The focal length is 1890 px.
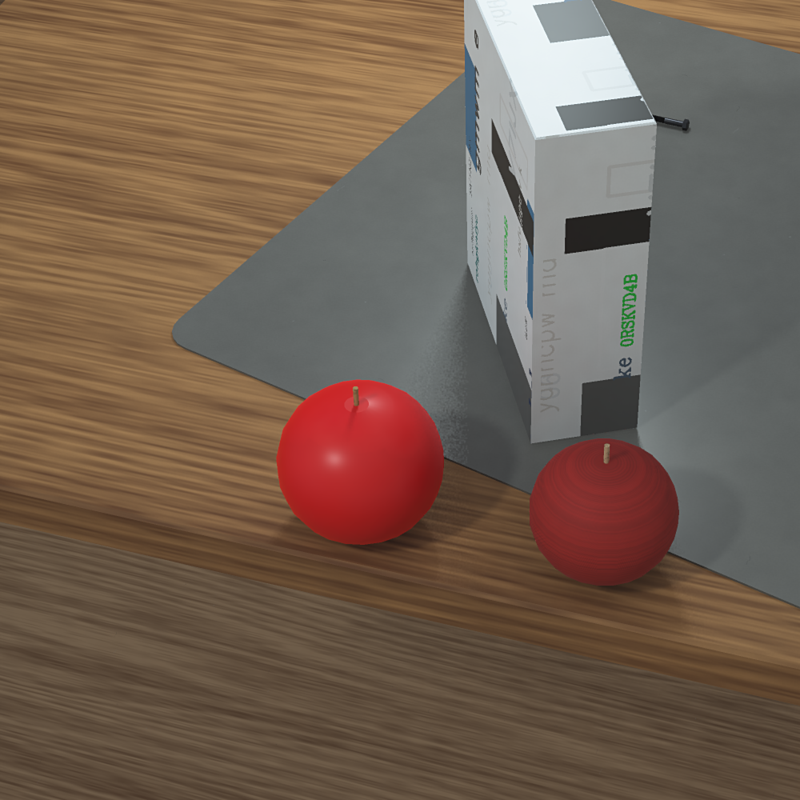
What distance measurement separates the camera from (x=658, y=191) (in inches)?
44.76

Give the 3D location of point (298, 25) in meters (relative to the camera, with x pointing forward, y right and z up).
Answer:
(1.301, -0.070, 0.258)

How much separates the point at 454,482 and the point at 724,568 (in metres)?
0.143

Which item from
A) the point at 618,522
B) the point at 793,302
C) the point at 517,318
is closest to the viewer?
the point at 618,522

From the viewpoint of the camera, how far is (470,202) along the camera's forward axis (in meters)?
1.048

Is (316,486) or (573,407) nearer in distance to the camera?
(316,486)

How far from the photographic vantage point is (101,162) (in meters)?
1.183

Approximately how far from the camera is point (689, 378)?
39.69 inches

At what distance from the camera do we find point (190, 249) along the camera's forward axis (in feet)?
3.648

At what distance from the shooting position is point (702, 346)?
1.027 metres

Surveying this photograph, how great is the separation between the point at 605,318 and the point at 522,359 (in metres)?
0.054

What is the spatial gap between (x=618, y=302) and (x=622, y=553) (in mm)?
133

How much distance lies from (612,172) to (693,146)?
0.317 meters

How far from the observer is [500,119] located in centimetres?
92.6

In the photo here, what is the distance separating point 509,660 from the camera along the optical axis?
2.091 m

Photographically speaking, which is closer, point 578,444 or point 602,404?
point 578,444

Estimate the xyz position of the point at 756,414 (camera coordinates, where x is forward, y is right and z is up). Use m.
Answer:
(0.984, 0.185, -0.008)
